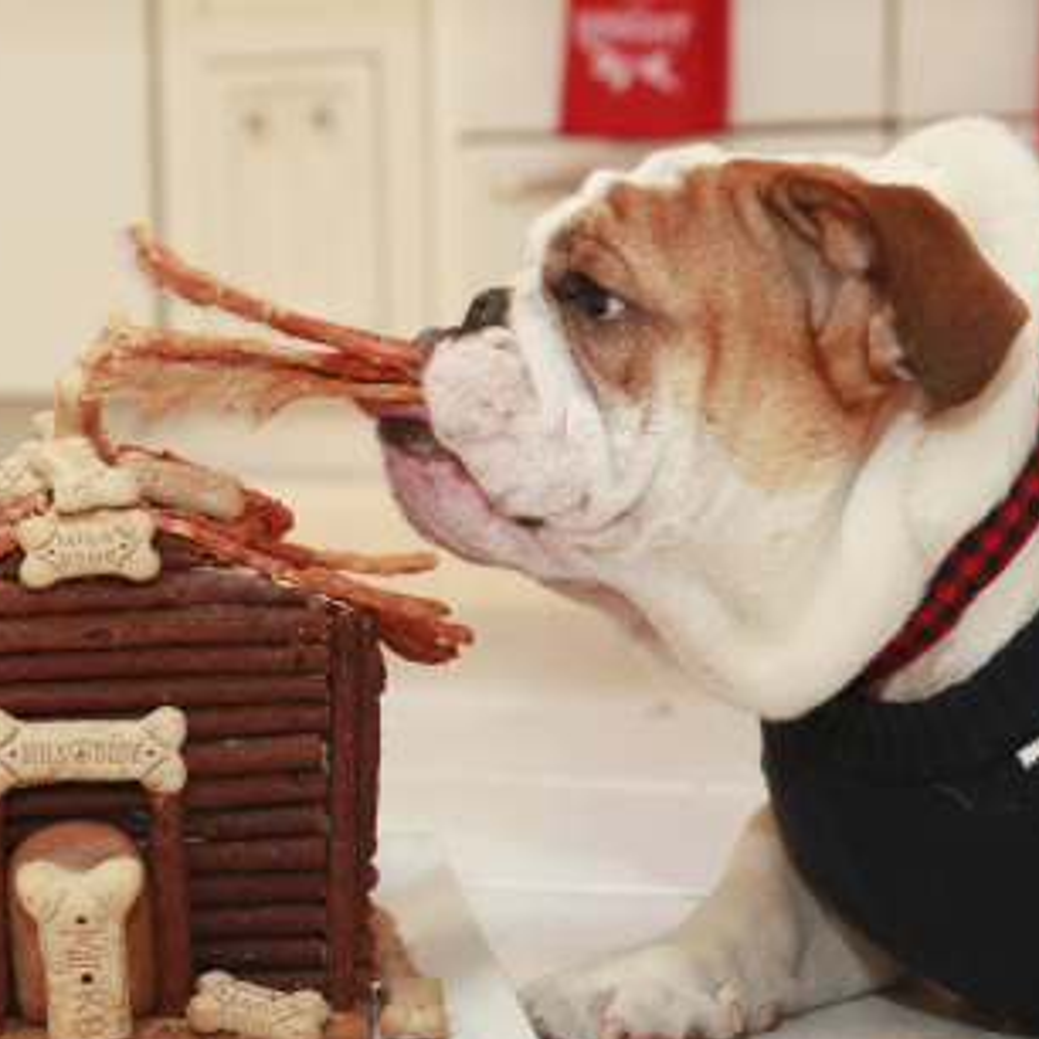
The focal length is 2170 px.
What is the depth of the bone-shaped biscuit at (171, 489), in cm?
105.8
